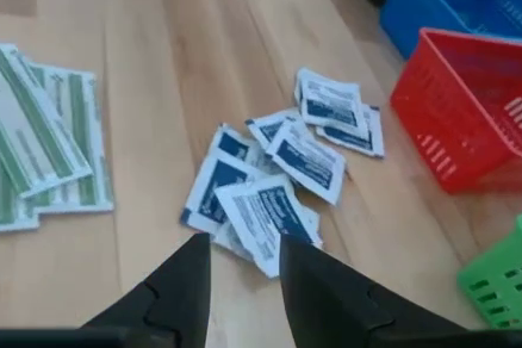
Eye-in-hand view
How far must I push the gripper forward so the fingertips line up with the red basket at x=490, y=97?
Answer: Roughly 24.9cm.
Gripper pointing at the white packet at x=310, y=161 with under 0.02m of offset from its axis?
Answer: No.
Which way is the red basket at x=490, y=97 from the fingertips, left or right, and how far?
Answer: Right: 23.8cm.
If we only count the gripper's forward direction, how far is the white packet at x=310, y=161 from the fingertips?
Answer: Roughly 13.5cm.
